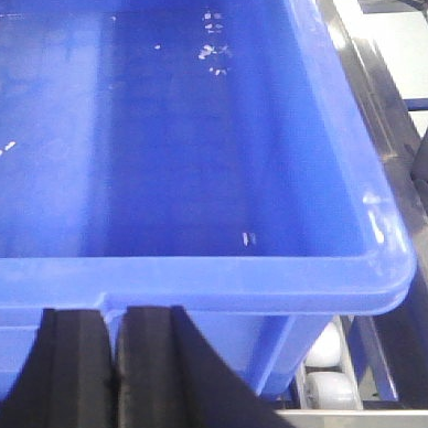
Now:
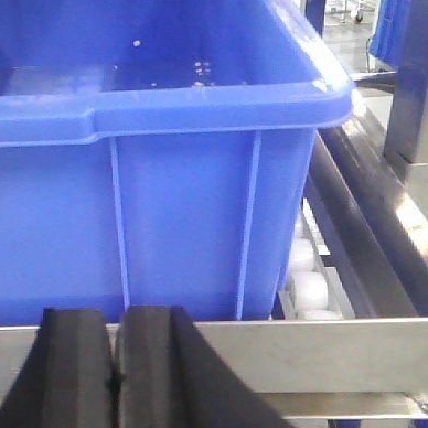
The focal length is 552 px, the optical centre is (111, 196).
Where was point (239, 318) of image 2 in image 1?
hidden
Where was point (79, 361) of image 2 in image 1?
on the gripper
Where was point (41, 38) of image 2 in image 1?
out of view
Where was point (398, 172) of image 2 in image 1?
[427, 205]
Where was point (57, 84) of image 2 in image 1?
[49, 43]
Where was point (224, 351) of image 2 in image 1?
out of view
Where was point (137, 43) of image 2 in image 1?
out of view
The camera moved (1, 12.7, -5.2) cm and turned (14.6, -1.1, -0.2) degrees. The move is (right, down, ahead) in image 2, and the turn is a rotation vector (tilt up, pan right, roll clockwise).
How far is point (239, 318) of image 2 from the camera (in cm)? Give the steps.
Match in image 1: hidden, so can't triangulate
Depth ≈ 34.0 cm
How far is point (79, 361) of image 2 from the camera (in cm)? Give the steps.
Match in image 1: it moves with the camera, so can't triangulate
Depth ≈ 9.7 cm
